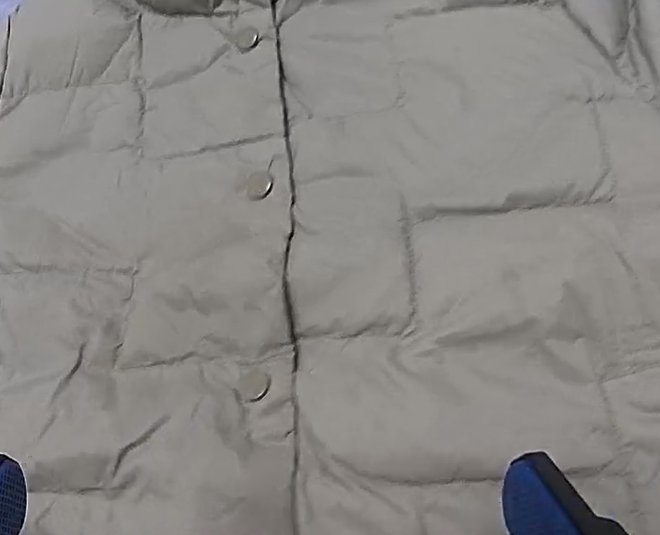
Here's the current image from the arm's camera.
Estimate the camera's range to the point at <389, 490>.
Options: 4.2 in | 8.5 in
8.5 in
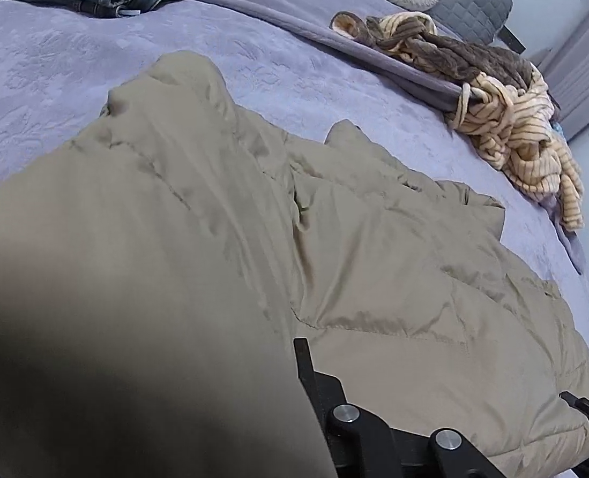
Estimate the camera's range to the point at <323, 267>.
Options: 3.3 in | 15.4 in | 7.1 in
7.1 in
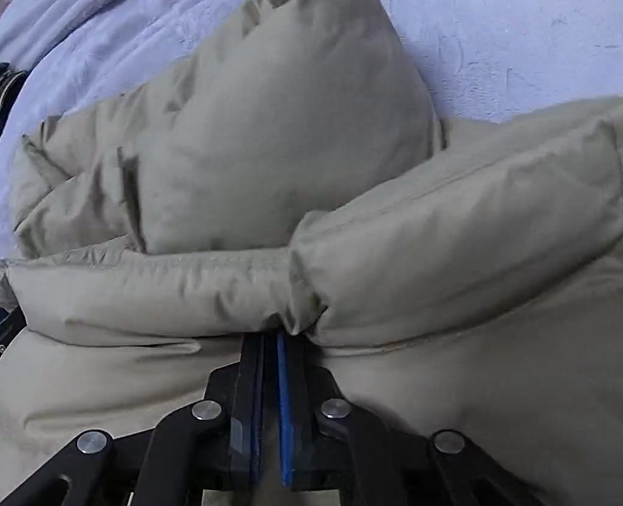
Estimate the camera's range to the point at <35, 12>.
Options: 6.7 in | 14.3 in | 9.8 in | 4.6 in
14.3 in
